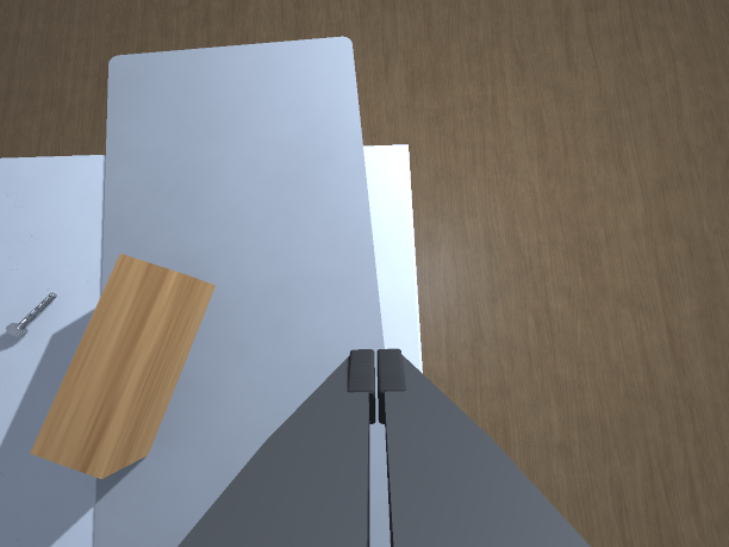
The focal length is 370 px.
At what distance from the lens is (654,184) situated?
121.5 centimetres

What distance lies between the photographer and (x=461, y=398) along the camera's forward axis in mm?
1098

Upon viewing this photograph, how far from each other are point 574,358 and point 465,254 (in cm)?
45.6

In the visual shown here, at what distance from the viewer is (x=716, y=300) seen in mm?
1143

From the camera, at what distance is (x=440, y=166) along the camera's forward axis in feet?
4.047

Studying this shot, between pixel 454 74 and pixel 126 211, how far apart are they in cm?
130.0

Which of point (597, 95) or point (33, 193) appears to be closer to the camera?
point (33, 193)

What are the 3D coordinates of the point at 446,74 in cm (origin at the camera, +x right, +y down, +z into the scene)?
(29.0, -70.2, 129.6)

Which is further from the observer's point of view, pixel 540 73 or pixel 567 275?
pixel 540 73

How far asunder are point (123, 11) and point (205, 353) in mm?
1665

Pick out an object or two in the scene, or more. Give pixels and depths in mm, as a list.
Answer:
- block (124, 368): 226 mm
- bolt (30, 317): 273 mm

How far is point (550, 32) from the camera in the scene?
1.323m

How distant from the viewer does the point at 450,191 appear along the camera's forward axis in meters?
1.217

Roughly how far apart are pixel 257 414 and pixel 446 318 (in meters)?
0.939

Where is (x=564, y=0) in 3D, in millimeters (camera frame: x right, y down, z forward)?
(737, -1005, 1347)

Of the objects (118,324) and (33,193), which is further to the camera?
(33,193)

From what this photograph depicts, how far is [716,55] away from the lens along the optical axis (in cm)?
130.0

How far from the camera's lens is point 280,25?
52.67 inches
